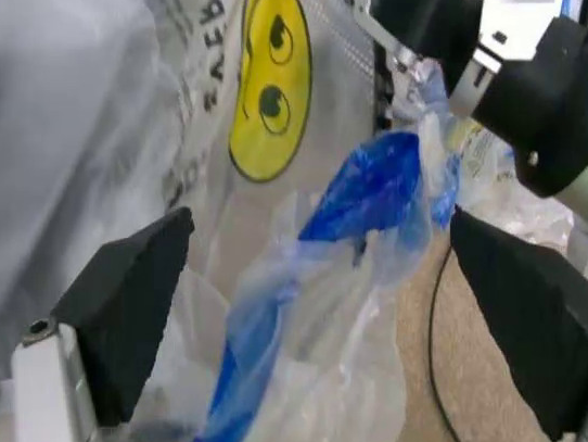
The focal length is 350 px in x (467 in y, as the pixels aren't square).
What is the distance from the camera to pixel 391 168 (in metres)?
0.18

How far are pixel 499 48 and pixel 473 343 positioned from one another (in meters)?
0.56

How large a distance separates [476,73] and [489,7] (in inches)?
0.91

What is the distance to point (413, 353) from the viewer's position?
0.59 meters

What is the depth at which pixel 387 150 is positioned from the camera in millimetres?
185

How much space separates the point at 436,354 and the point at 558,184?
478mm

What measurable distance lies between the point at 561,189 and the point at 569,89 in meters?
0.04

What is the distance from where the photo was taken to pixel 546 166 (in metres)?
0.17

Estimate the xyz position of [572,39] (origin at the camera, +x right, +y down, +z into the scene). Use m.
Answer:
(0.129, -0.063, 0.165)

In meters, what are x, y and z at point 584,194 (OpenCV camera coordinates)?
(0.138, -0.009, 0.169)

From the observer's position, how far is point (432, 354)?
0.60 m

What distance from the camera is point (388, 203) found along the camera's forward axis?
7.22 inches

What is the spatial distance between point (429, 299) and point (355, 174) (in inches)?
21.16

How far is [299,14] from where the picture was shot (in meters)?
0.22

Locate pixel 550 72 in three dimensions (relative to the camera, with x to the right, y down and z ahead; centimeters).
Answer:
(11.9, -5.2, 16.5)

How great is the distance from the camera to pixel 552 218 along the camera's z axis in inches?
28.51

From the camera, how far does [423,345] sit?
1.976 ft
